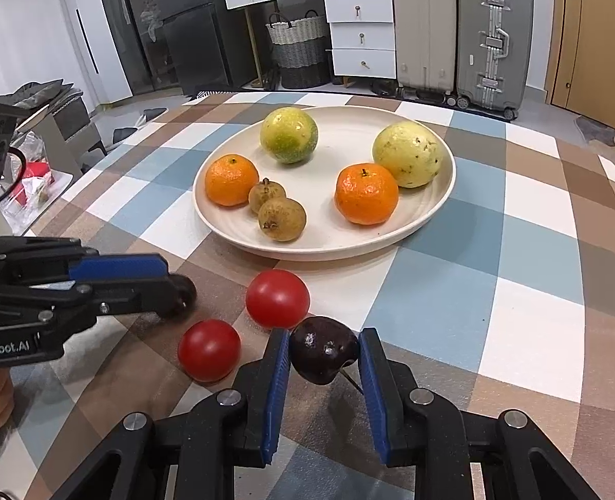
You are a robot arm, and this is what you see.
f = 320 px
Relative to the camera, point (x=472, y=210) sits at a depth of 20.4 cm.
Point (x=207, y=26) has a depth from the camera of 153.7 cm.
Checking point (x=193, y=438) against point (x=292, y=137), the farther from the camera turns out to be point (x=292, y=137).
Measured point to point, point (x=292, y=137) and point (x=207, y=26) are 195.5 cm apart.
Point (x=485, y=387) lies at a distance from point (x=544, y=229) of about 13.4 cm.
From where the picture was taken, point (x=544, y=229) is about 18.2 cm away.
